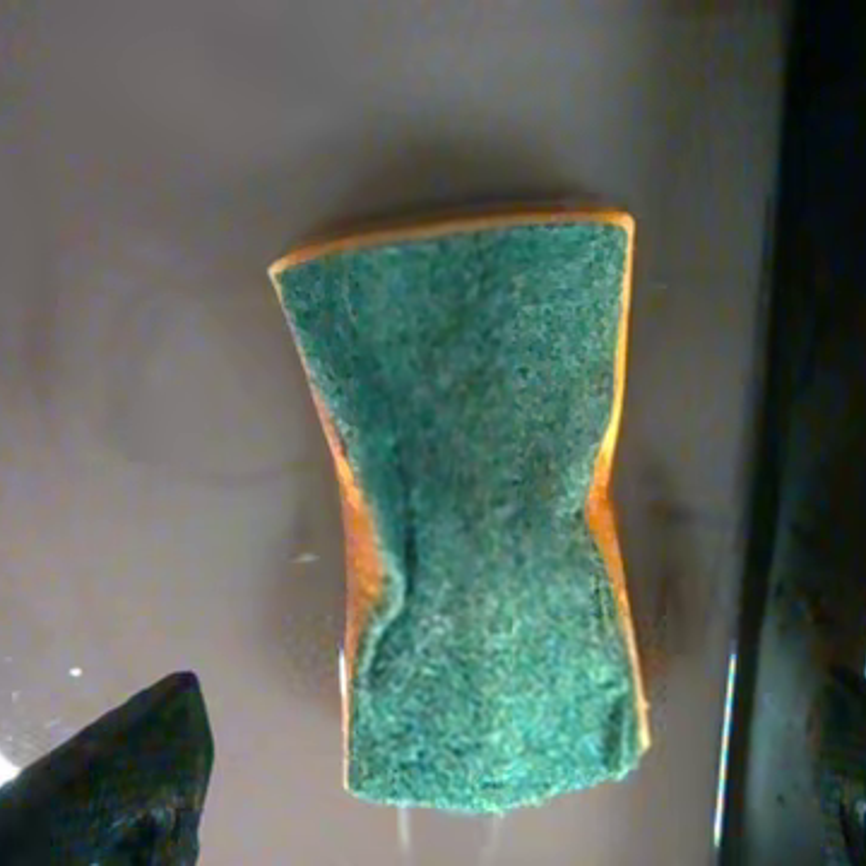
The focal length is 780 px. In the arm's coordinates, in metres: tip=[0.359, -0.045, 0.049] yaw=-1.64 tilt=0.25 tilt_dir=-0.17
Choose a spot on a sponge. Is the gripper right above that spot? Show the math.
Sponge: pixel (475, 566)
Spot straight below the gripper: (504, 613)
Error right in the image ≈ -0.005 m
Error up in the image ≈ 0.008 m
Image right, in the arm's axes = (cos(yaw), sin(yaw)) = (cos(-1.64), sin(-1.64)) = (-0.069, -0.998)
Image up, in the arm's axes = (-sin(yaw), cos(yaw)) = (0.998, -0.069)
Move = error right * image right + error up * image up = -0.005 * (-0.069, -0.998) + 0.008 * (0.998, -0.069) = (0.008, 0.004) m
New position = tip + move = (0.359, -0.045) + (0.008, 0.004) = (0.367, -0.041) m
Distance to move = sqrt(0.008^2 + 0.004^2) = 0.009 m
Lined up (within 0.02 m)? 0.009 < 0.02, so yes
